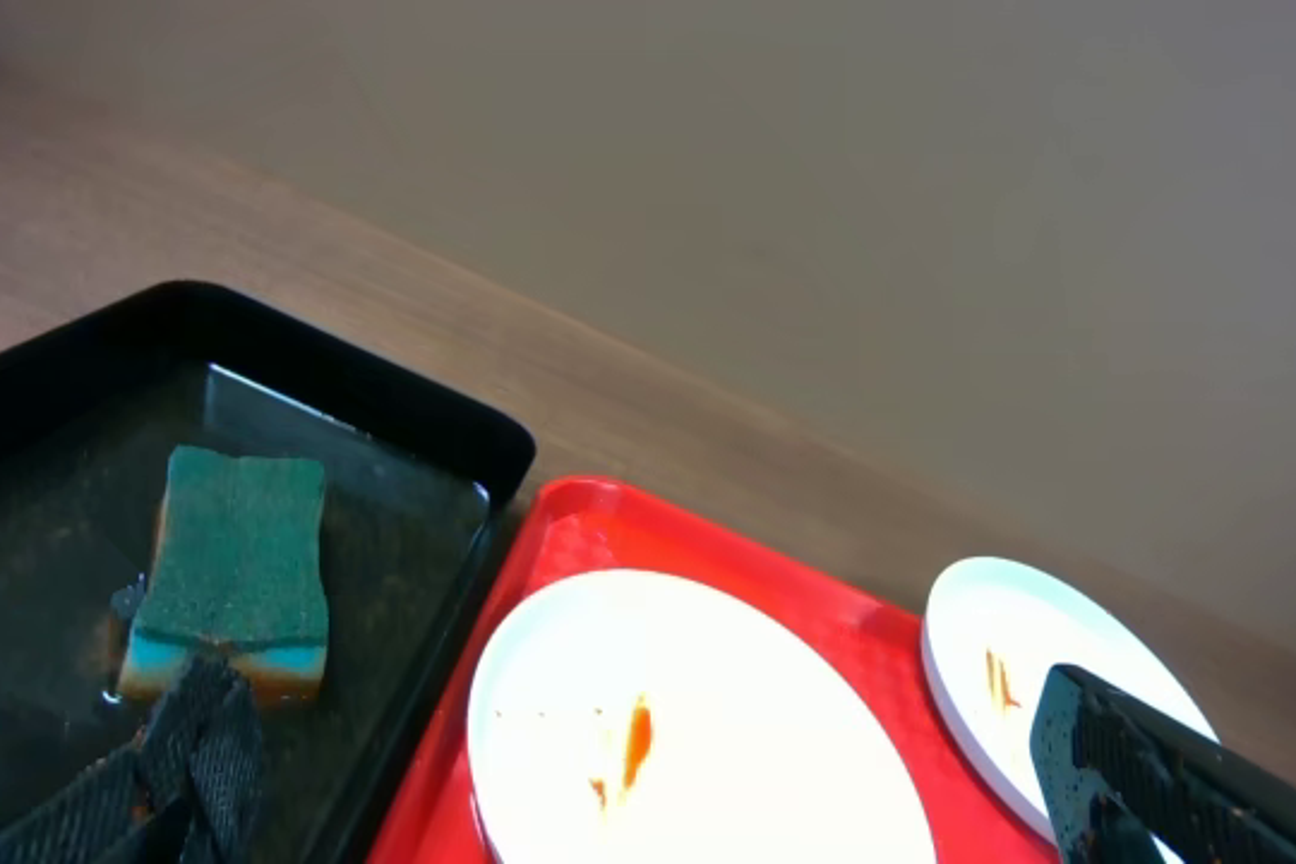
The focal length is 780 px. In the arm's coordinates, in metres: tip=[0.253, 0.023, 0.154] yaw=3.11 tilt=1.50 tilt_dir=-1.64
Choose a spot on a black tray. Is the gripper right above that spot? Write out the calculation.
Black tray: at (25, 445)
Going straight down, the gripper lands: below the image
Offset right in the image ≈ -0.183 m
Offset up in the image ≈ 0.184 m
Image right, in the arm's axes = (cos(yaw), sin(yaw)) = (cos(3.11), sin(3.11)) = (-1.000, 0.032)
Image up, in the arm's axes = (-sin(yaw), cos(yaw)) = (-0.032, -1.000)
Move = offset right × image right + offset up × image up = -0.183 × (-1.000, 0.032) + 0.184 × (-0.032, -1.000) = (0.177, -0.190) m
New position = tip + move = (0.253, 0.023) + (0.177, -0.190) = (0.430, -0.167) m
Distance to move = √(0.177² + (-0.190)²) = 0.260 m
Lined up (within 0.02 m)? 0.260 ≥ 0.02, so no
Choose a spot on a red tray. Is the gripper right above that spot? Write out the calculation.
Red tray: at (601, 526)
Going straight down, the gripper lands: below the image
Offset right in the image ≈ 0.051 m
Offset up in the image ≈ 0.262 m
Image right, in the arm's axes = (cos(yaw), sin(yaw)) = (cos(3.11), sin(3.11)) = (-1.000, 0.032)
Image up, in the arm's axes = (-sin(yaw), cos(yaw)) = (-0.032, -1.000)
Move = offset right × image right + offset up × image up = 0.051 × (-1.000, 0.032) + 0.262 × (-0.032, -1.000) = (-0.059, -0.260) m
New position = tip + move = (0.253, 0.023) + (-0.059, -0.260) = (0.194, -0.237) m
Distance to move = √((-0.059)² + (-0.260)²) = 0.267 m
Lined up (within 0.02 m)? 0.267 ≥ 0.02, so no
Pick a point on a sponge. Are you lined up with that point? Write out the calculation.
Sponge: at (231, 603)
Going straight down, the gripper lands: below the image
Offset right in the image ≈ -0.080 m
Offset up in the image ≈ 0.121 m
Image right, in the arm's axes = (cos(yaw), sin(yaw)) = (cos(3.11), sin(3.11)) = (-1.000, 0.032)
Image up, in the arm's axes = (-sin(yaw), cos(yaw)) = (-0.032, -1.000)
Move = offset right × image right + offset up × image up = -0.080 × (-1.000, 0.032) + 0.121 × (-0.032, -1.000) = (0.076, -0.124) m
New position = tip + move = (0.253, 0.023) + (0.076, -0.124) = (0.329, -0.101) m
Distance to move = √(0.076² + (-0.124)²) = 0.145 m
Lined up (within 0.02 m)? 0.145 ≥ 0.02, so no
